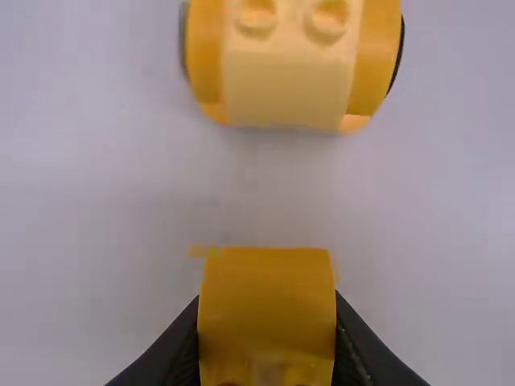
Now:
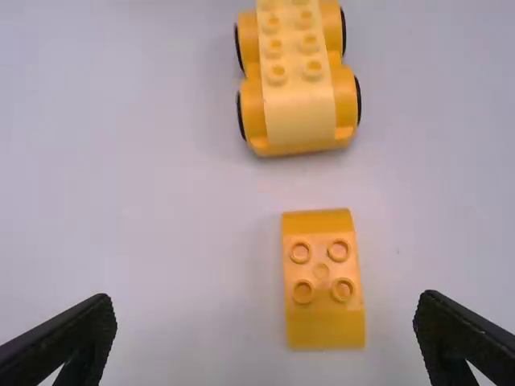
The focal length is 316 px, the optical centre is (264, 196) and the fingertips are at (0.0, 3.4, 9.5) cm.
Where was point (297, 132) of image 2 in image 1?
[275, 109]
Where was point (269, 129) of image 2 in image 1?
[228, 98]
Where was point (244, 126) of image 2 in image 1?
[189, 68]
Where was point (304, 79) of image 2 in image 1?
[306, 31]
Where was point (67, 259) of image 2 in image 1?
out of view
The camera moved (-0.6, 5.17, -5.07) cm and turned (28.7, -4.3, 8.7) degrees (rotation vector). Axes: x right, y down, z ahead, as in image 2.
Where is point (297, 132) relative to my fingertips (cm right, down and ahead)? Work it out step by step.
In image 1: (275, 109)
Lens distortion: small
With the camera's turn undone = (275, 109) rotated by (-28.7, 4.3, -8.7) degrees = (298, 268)
Shift in y = 268 − 132 = 136 px
Pixels from centre = 268 − 196 = 72 px
Depth = (focal length × move down − pixels from centre × move ahead) ÷ shift = (316 × 5.17 − 72 × (-5.07)) ÷ 136 = (1633.72 − (-365.04)) ÷ 136 = 1998.76 ÷ 136 = 14.7 cm
Right of the camera = (x − centre x) × depth ÷ focal length = (297 − 264) × 14.7 ÷ 316 = 1.5 cm
Down from the camera = (y − centre y) × depth ÷ focal length = (132 − 196) × 14.7 ÷ 316 = -3.0 cm
From the fingertips = (right, down, depth) − fingertips = (1.5, -3.0, 14.7) − (0.0, 3.4, 9.5) = (1.5, -6.4, 5.2) cm
Would the fingertips close on that exact spot? no
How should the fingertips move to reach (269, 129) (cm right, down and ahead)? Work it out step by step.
In image 1: (228, 98)
Lens distortion: small
With the camera's turn undone = (228, 98) rotated by (-28.7, 4.3, -8.7) degrees = (251, 264)
Shift in y = 264 − 129 = 135 px
Pixels from centre = 264 − 196 = 68 px
Depth = (focal length × move down − pixels from centre × move ahead) ÷ shift = (316 × 5.17 − 68 × (-5.07)) ÷ 135 = (1633.72 − (-344.76)) ÷ 135 = 1978.48 ÷ 135 = 14.7 cm
Right of the camera = (x − centre x) × depth ÷ focal length = (269 − 264) × 14.7 ÷ 316 = 0.2 cm
Down from the camera = (y − centre y) × depth ÷ focal length = (129 − 196) × 14.7 ÷ 316 = -3.1 cm
From the fingertips = (right, down, depth) − fingertips = (0.2, -3.1, 14.7) − (0.0, 3.4, 9.5) = (0.2, -6.5, 5.2) cm
Would the fingertips close on that exact spot? no
